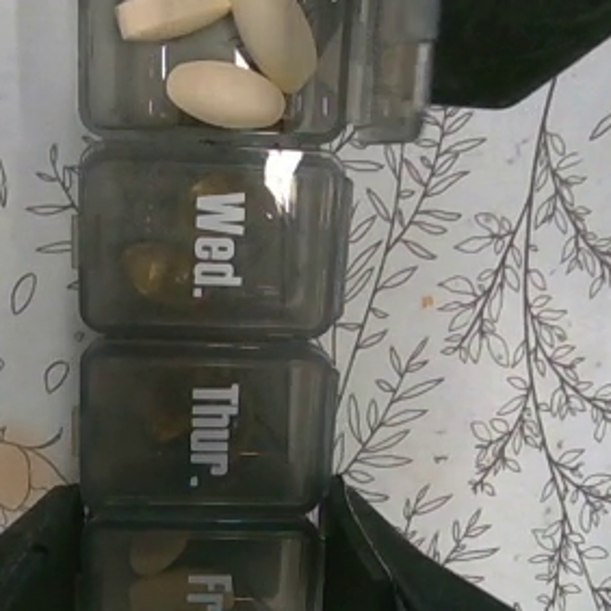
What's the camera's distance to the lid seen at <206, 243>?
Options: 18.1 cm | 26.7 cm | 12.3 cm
12.3 cm

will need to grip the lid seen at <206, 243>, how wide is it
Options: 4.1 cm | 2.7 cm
2.7 cm

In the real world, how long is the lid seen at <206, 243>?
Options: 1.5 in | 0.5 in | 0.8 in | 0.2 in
1.5 in

